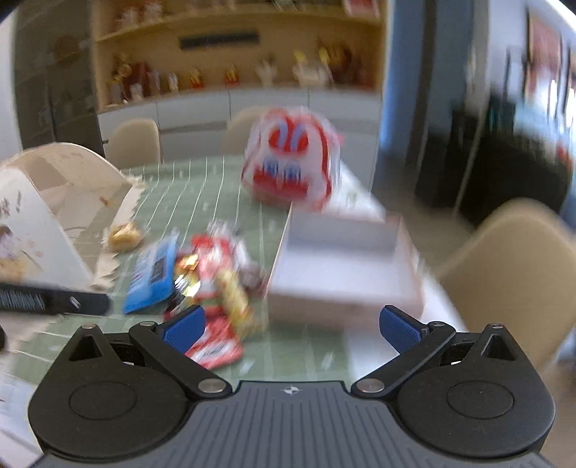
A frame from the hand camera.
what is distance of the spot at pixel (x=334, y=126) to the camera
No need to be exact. 1.39 metres.
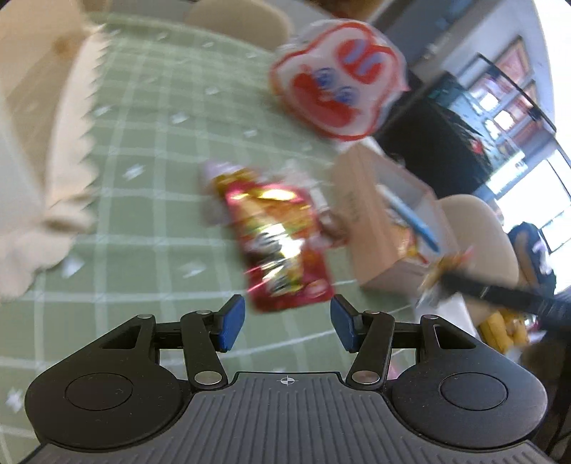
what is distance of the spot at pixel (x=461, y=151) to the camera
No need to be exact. 1.65 metres.
